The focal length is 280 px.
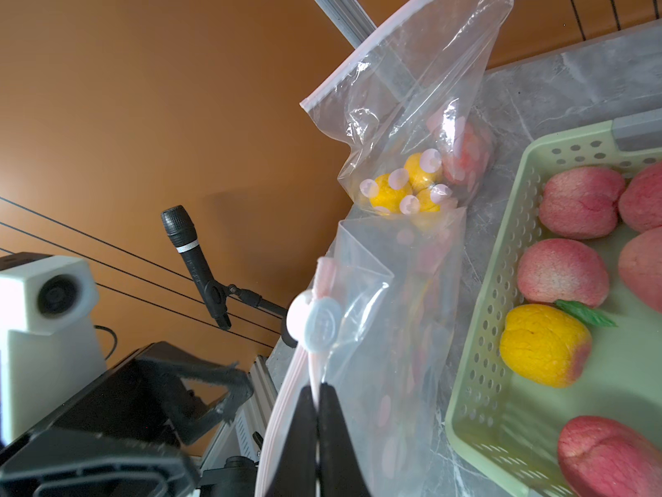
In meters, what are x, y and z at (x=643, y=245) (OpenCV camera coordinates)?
(0.239, -0.002, 0.225)

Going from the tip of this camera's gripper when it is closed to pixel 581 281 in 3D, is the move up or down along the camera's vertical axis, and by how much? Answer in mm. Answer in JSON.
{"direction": "up", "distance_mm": 24}

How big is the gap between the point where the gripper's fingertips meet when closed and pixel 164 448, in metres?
0.075

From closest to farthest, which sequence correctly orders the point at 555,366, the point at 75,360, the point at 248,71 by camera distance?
the point at 75,360 < the point at 555,366 < the point at 248,71

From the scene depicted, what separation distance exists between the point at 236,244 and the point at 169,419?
1.456ft

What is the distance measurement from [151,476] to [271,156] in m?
0.557

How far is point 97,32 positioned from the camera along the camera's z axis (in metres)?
0.423

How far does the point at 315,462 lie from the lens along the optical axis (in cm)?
6.6

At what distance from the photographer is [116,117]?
459 millimetres

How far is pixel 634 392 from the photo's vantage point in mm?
235

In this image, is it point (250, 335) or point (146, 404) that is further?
point (250, 335)

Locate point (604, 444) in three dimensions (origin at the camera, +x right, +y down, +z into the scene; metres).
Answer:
(0.183, 0.123, 0.198)

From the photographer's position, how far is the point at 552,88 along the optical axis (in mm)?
408

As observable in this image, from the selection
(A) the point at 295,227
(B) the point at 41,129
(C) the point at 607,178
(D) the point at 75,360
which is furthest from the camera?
(A) the point at 295,227

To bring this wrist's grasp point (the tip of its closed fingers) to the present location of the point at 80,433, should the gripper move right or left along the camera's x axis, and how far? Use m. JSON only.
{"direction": "left", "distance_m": 0.109}

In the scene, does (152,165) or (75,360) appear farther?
(152,165)

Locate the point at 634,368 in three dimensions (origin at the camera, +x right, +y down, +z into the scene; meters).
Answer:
(0.246, 0.091, 0.240)

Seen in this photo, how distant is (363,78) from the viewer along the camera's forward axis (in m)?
0.319

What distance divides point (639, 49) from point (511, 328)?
360 millimetres

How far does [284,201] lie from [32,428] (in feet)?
1.729

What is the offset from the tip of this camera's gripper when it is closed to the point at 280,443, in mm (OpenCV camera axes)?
(-14, 15, 3)

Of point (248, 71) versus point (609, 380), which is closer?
point (609, 380)

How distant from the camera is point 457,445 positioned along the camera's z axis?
0.235 metres

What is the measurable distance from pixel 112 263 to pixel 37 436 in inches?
18.72

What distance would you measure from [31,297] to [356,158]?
0.999 feet

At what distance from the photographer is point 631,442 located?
194 mm

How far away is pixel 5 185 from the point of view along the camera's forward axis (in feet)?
1.349
